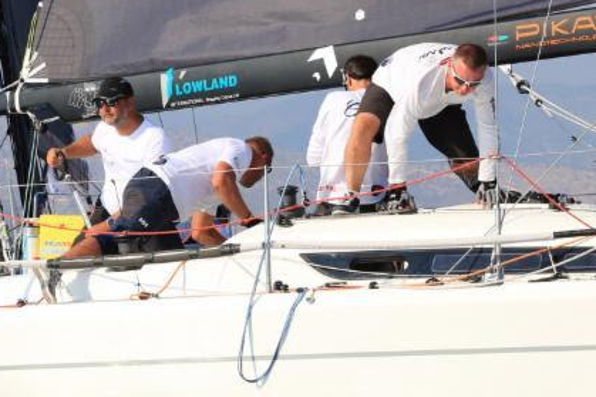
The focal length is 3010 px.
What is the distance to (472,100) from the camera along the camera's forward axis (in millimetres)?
14215

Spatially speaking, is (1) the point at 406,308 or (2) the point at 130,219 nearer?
(1) the point at 406,308

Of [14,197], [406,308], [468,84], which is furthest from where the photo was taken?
[14,197]

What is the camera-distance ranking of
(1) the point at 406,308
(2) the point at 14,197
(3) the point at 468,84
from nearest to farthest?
(1) the point at 406,308, (3) the point at 468,84, (2) the point at 14,197

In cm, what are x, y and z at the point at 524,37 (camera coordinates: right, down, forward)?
(111, -79, 1484)

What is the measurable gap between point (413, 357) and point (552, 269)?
727 mm

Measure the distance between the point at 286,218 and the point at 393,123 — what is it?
0.73 metres

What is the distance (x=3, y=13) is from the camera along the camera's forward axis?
69.8 ft

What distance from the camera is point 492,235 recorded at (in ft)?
40.6

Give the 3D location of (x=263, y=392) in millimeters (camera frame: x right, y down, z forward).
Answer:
(-140, 791, 12316)

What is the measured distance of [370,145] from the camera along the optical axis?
1414 cm

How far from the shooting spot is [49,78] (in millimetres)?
17267

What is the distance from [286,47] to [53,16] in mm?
1765

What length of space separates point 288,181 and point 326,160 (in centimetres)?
126

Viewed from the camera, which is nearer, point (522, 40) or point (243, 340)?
point (243, 340)

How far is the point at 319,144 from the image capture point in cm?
1504

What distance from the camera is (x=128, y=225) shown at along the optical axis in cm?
1425

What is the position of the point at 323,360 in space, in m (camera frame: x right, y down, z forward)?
(0.10, 0.65, 12.13)

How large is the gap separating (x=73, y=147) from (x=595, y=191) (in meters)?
2.94

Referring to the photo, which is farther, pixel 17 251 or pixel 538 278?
pixel 17 251

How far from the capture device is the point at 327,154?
48.9 ft

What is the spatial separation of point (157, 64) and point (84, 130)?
15340 millimetres

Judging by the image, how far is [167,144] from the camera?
14.8 meters
